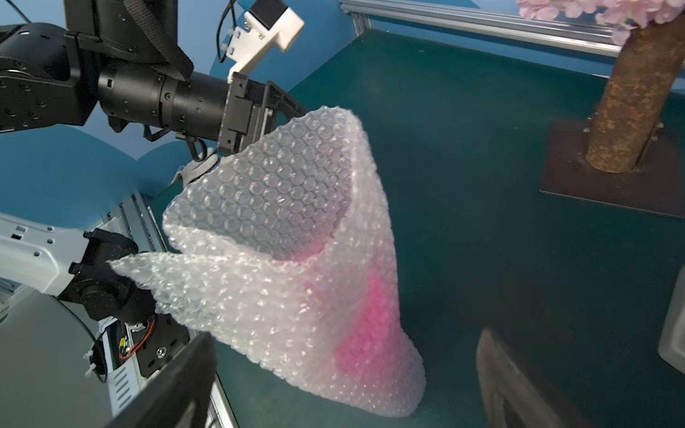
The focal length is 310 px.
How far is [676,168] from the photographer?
40.9 centimetres

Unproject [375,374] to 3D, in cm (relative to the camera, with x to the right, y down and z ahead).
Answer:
(2.2, 10.1, 22.5)

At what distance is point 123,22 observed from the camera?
0.750 feet

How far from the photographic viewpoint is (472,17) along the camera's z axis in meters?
0.611

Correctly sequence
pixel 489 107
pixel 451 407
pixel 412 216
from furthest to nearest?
pixel 489 107
pixel 412 216
pixel 451 407

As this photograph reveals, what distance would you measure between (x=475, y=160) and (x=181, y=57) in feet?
1.457

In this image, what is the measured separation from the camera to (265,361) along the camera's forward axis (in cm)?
15.8

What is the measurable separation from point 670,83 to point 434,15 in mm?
483

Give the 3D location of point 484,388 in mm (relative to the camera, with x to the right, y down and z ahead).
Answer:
(44, 49, 102)

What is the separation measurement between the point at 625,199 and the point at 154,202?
0.867 m

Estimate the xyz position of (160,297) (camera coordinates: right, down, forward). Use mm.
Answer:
(-82, 34, 142)

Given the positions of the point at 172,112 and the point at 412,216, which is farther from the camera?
the point at 412,216

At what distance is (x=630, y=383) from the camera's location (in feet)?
1.019

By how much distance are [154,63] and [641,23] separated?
1.410ft

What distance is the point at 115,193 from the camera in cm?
70.8

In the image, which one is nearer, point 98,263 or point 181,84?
point 181,84

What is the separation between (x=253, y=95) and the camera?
26.9 cm

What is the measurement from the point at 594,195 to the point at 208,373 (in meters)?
0.500

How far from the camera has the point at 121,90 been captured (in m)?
0.258

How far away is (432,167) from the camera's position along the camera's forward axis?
1.740 feet

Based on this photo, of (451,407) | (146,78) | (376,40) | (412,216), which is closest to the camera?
(146,78)

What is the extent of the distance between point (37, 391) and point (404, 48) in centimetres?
96.3

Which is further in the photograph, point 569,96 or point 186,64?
point 569,96
